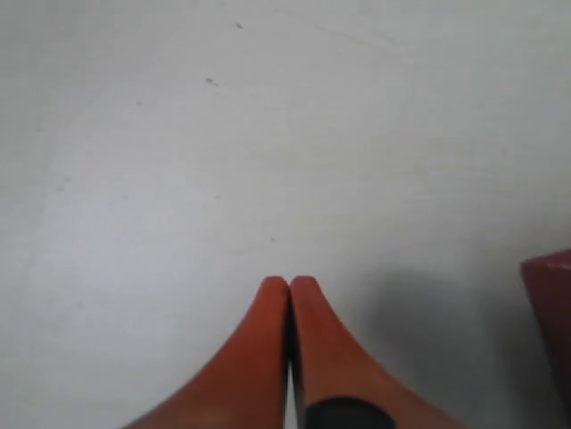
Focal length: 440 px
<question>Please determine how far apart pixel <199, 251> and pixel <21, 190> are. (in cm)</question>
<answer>Just about 7.8 centimetres.</answer>
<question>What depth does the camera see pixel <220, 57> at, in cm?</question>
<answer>About 18.8 centimetres.</answer>
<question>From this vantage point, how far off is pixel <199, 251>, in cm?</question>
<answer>The depth is 17.7 centimetres.</answer>
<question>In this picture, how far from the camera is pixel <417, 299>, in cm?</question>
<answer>Roughly 17.1 centimetres.</answer>
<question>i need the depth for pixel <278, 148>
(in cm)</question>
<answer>The camera is 18.1 centimetres from pixel <278, 148>.</answer>
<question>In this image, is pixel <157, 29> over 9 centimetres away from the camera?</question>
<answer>yes</answer>
